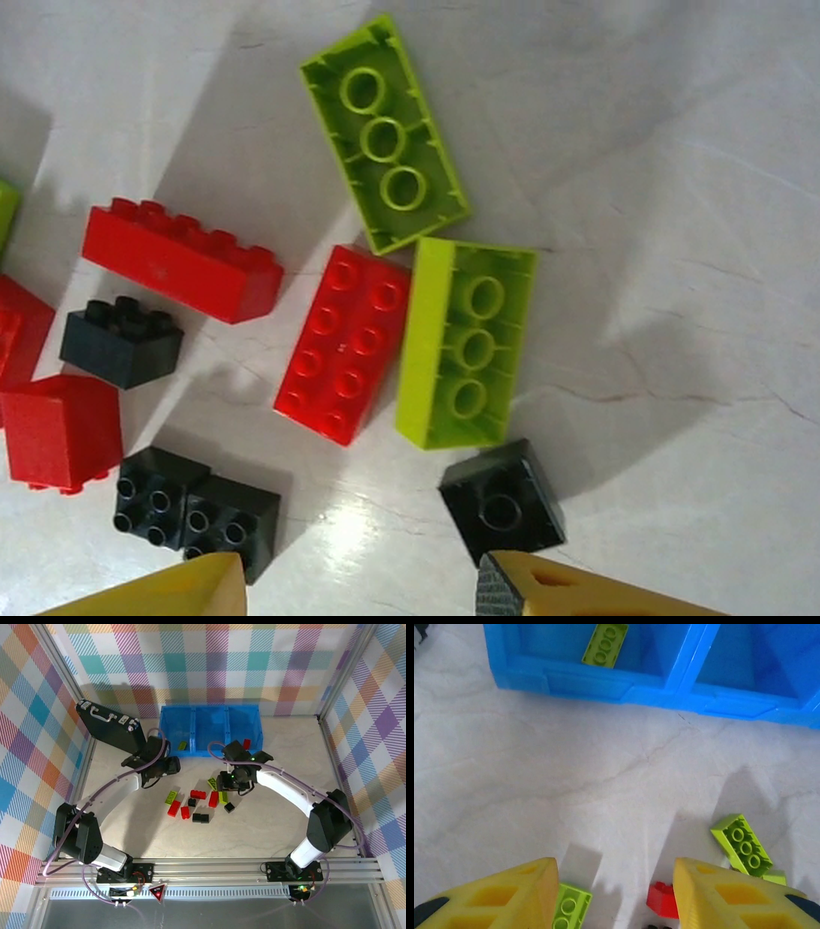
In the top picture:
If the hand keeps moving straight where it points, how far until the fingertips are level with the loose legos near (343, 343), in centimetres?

11.2

